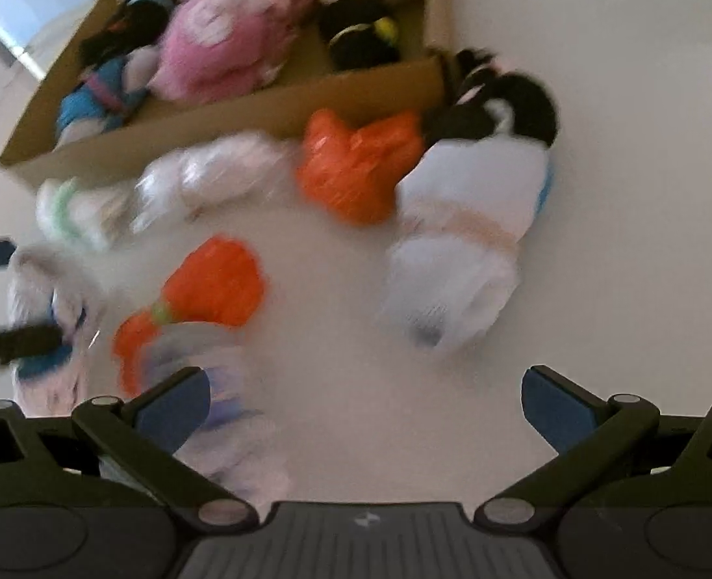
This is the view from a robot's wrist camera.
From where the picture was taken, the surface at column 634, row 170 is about 177mm away.
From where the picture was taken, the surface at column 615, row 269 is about 165mm away.
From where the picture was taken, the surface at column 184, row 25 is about 212mm away.
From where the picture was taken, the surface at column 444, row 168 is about 157mm away.
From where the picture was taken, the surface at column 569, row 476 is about 65mm away.
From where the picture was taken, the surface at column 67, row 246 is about 272mm away.
